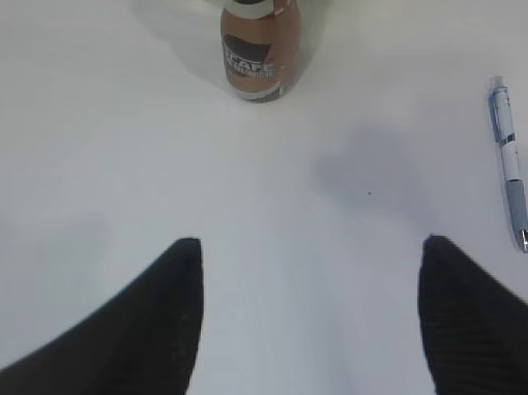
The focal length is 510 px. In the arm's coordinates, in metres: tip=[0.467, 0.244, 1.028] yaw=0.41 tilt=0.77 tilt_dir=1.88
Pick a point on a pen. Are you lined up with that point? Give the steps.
Pen: pixel (501, 110)
Spot straight below the gripper: (270, 325)
Gap right in the image ≈ 0.184 m
Gap up in the image ≈ 0.171 m
Image right, in the arm's axes = (cos(yaw), sin(yaw)) = (cos(0.41), sin(0.41)) = (0.917, 0.399)
Image up, in the arm's axes = (-sin(yaw), cos(yaw)) = (-0.399, 0.917)
Move = gap right × image right + gap up × image up = 0.184 × (0.917, 0.399) + 0.171 × (-0.399, 0.917) = (0.100, 0.230) m
Goal = tip + move = (0.467, 0.244) + (0.100, 0.230) = (0.567, 0.474) m
Distance to move = √(0.100² + 0.230²) = 0.251 m
Lined up (within 0.02 m)? 0.251 ≥ 0.02, so no
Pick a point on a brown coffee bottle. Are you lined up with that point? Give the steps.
Brown coffee bottle: pixel (259, 16)
Spot straight below the gripper: (270, 325)
Gap right in the image ≈ -0.018 m
Gap up in the image ≈ 0.177 m
Image right, in the arm's axes = (cos(yaw), sin(yaw)) = (cos(0.41), sin(0.41)) = (0.917, 0.399)
Image up, in the arm's axes = (-sin(yaw), cos(yaw)) = (-0.399, 0.917)
Move = gap right × image right + gap up × image up = -0.018 × (0.917, 0.399) + 0.177 × (-0.399, 0.917) = (-0.087, 0.155) m
Goal = tip + move = (0.467, 0.244) + (-0.087, 0.155) = (0.380, 0.399) m
Distance to move = √((-0.087)² + 0.155²) = 0.178 m
Lined up (within 0.02 m)? 0.178 ≥ 0.02, so no
